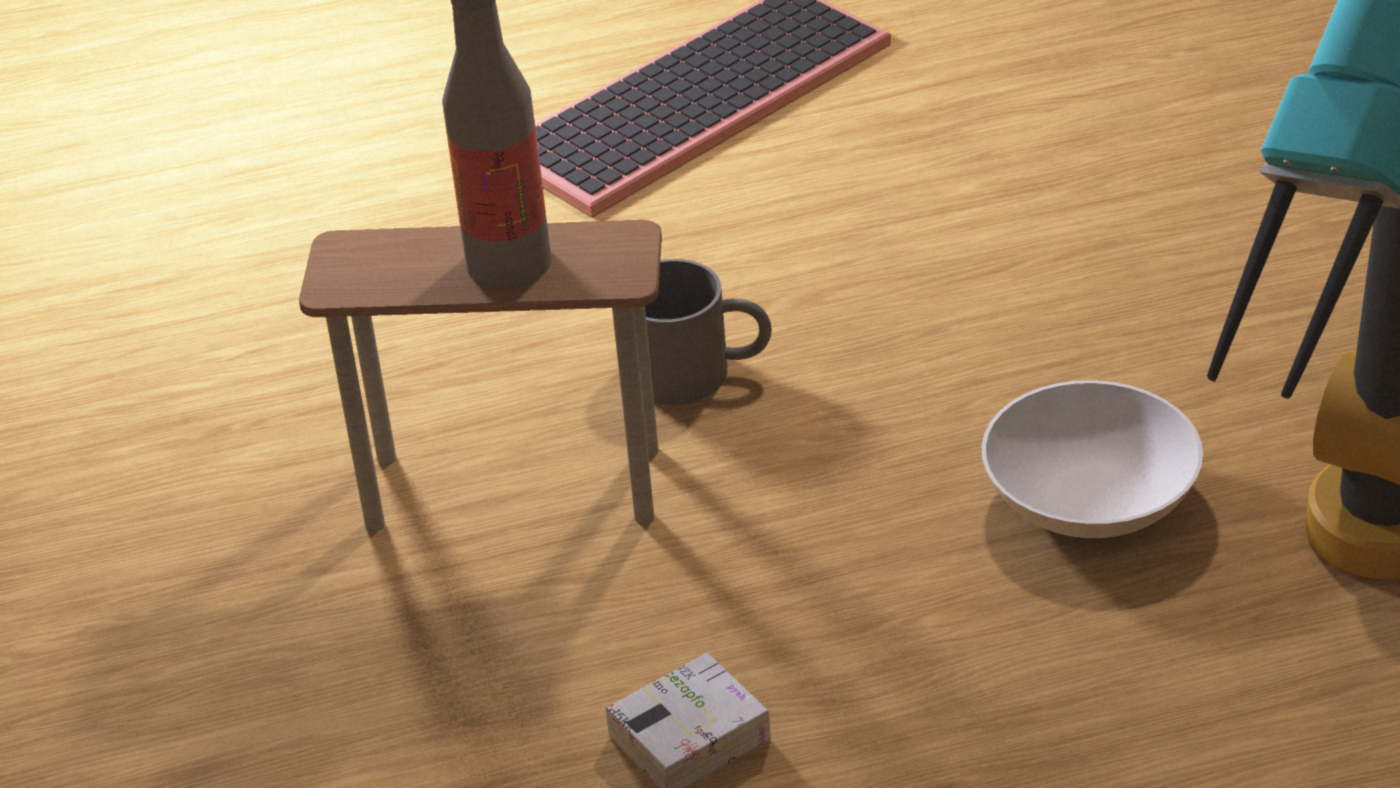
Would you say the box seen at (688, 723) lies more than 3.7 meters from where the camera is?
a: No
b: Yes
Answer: a
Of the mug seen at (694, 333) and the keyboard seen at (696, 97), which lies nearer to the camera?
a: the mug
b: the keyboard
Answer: a
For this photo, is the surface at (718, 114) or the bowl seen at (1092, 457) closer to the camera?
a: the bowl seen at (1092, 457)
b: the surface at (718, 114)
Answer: a
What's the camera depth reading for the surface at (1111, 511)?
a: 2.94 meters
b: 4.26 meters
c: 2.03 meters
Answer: c
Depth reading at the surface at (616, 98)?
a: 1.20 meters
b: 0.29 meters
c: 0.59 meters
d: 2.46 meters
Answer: d
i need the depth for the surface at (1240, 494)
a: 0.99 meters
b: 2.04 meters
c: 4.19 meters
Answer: b
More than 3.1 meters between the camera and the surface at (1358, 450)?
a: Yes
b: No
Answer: b
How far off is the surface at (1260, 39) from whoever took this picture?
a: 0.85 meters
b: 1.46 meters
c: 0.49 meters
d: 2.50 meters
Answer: d
